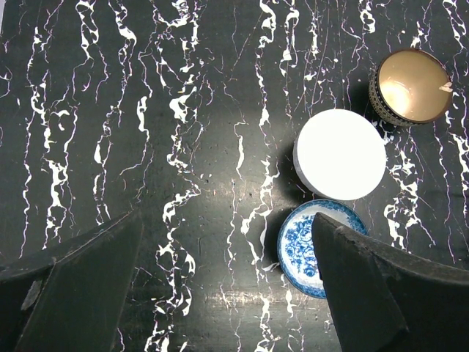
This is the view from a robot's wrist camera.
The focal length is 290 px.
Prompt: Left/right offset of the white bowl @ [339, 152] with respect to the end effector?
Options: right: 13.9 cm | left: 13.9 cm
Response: right: 13.9 cm

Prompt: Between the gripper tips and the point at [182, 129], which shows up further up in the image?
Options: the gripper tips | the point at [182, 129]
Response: the point at [182, 129]

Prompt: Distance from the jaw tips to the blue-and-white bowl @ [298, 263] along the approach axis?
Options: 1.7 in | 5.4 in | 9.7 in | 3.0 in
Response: 3.0 in

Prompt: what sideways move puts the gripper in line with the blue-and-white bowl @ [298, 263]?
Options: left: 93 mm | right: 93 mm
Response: right: 93 mm

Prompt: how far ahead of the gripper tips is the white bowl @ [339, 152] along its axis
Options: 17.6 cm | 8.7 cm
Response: 17.6 cm

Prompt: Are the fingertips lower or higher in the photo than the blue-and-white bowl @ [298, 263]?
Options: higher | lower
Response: higher

